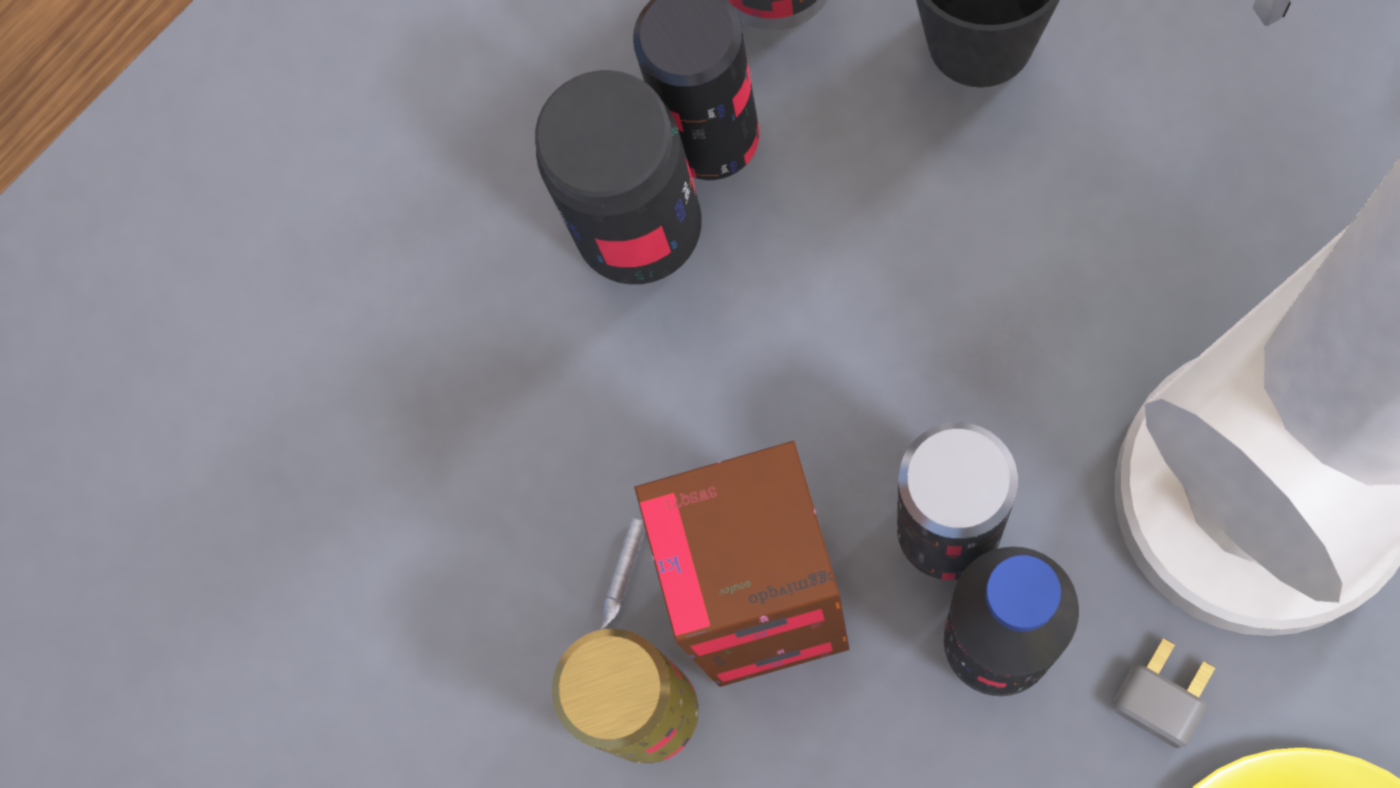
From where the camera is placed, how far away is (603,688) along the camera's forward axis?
0.805 m

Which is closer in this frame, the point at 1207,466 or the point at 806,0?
the point at 1207,466

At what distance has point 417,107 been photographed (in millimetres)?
1031

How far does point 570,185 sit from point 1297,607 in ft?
1.325

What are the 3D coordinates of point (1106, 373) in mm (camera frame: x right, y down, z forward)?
(212, -11, 954)

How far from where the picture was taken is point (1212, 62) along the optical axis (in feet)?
3.248

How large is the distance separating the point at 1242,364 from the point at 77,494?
2.036 feet

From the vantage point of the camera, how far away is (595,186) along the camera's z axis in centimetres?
86.3

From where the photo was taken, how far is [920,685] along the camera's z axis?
3.031ft

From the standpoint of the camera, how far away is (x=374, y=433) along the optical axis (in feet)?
3.233

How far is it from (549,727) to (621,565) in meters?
0.091

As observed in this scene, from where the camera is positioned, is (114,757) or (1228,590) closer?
(1228,590)

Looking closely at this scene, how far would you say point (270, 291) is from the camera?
1.012m

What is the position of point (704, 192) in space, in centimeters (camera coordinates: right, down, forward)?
(0.2, -11.0, 100.1)

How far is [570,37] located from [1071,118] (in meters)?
0.283

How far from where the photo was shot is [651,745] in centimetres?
83.8

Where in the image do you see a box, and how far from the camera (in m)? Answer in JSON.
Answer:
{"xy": [744, 565], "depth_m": 0.745}

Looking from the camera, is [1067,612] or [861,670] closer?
[1067,612]

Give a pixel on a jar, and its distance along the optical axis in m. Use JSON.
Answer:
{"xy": [619, 176], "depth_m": 0.863}
